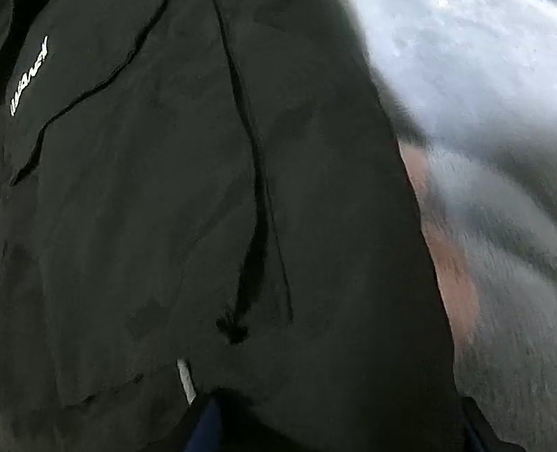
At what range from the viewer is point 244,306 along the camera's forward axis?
128 mm

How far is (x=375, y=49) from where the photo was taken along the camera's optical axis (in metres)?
0.154

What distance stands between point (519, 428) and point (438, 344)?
0.146ft

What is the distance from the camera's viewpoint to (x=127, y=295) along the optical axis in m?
0.159

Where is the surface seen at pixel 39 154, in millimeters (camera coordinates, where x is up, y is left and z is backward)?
(48, 147, -232)

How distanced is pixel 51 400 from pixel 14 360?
0.155 feet

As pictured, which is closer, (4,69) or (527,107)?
(527,107)

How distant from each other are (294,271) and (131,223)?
0.078 meters

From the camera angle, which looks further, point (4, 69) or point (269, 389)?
point (4, 69)

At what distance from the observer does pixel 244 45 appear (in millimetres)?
157

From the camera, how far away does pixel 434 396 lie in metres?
0.093

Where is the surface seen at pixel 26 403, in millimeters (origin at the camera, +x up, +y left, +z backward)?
(-93, 149, -200)

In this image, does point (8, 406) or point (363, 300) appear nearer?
point (363, 300)

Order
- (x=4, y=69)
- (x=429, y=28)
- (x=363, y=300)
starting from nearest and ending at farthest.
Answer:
(x=363, y=300), (x=429, y=28), (x=4, y=69)

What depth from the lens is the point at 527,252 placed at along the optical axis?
11.3 cm

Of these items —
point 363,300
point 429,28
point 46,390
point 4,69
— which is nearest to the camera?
point 363,300

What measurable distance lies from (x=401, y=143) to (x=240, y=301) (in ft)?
0.248

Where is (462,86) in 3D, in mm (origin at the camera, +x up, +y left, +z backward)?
(51, -62, -136)

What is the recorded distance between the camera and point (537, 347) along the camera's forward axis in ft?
0.351

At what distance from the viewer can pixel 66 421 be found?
0.178 metres

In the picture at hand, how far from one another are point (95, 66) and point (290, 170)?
5.73 inches

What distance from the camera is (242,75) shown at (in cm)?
15.3

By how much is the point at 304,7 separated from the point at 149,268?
0.378 feet
